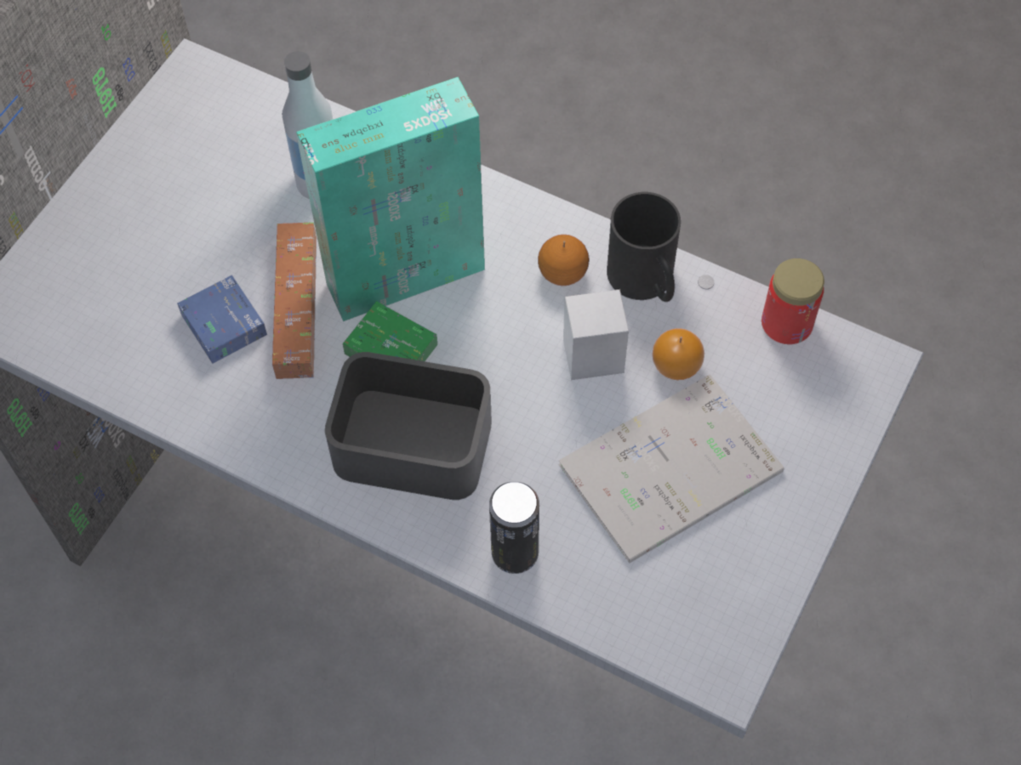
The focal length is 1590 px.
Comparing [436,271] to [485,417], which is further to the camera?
[436,271]

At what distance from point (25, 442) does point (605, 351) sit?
0.883 m

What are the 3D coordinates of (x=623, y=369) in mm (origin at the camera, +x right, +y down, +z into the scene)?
(134, -16, 1889)

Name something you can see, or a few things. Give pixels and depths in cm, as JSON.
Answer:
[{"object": "box", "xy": [595, 334], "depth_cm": 181.2}, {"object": "can", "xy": [514, 527], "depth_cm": 165.9}]

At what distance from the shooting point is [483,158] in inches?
115.94

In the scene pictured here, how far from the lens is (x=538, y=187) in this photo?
114.62 inches

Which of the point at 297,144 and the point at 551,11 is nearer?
the point at 297,144

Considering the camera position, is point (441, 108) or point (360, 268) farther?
point (360, 268)

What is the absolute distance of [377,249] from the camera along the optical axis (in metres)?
1.839

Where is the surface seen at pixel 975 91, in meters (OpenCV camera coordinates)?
(0.879, -0.551, 3.013)

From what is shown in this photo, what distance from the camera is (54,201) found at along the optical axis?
6.656 ft

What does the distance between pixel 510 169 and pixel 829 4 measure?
740mm

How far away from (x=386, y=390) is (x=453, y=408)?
82 mm

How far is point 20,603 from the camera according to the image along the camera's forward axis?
8.269 ft

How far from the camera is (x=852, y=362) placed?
6.242ft

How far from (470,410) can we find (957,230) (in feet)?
4.378

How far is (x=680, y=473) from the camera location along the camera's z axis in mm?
1821

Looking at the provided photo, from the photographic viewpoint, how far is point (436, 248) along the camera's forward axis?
188.8 centimetres
